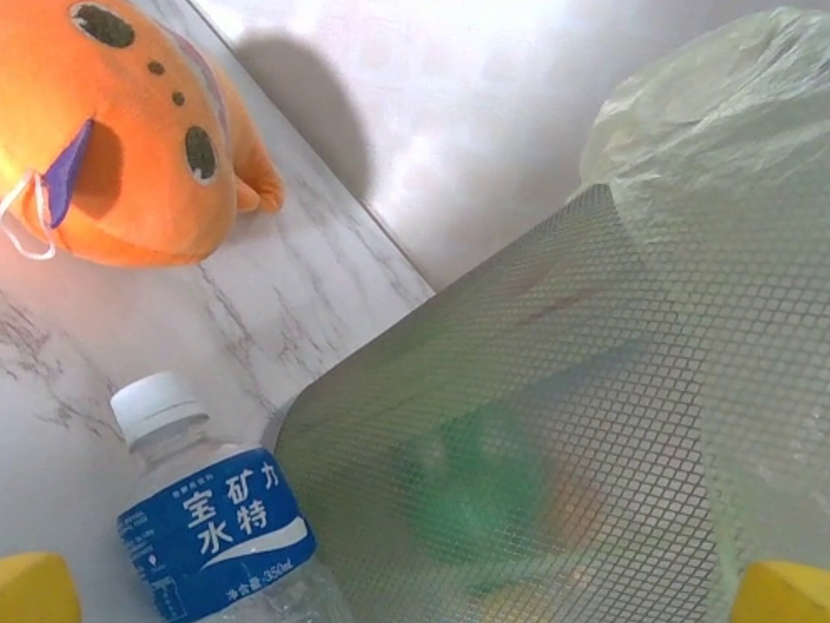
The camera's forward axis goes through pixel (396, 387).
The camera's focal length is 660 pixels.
In centimetres, what is the displacement from the camera's optical center to the blue label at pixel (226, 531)? Use the axes x right, y down, z forward.
(-5.9, 5.0, 22.5)
